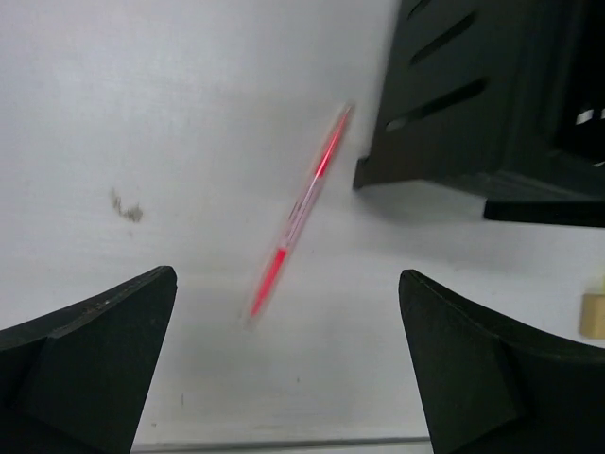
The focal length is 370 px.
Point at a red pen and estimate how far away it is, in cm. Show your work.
Position in the image: (305, 202)
Endpoints: (250, 320), (350, 105)
Size in pixels = sqrt((350 - 250)^2 + (320 - 105)^2) = 237 px
True size ≈ 15.5 cm
Depth = focal length * true size / size in pixels = 370 * 15.5 / 237 = 24.2 cm
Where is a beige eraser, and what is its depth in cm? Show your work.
Position in the image: (593, 303)
Endpoints: (592, 294), (592, 338)
Size in pixels = 338 - 294 = 44 px
True size ≈ 3.4 cm
Depth = focal length * true size / size in pixels = 370 * 3.4 / 44 = 28.6 cm
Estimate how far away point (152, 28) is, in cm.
21.6
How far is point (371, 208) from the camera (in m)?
0.25
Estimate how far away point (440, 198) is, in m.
0.26
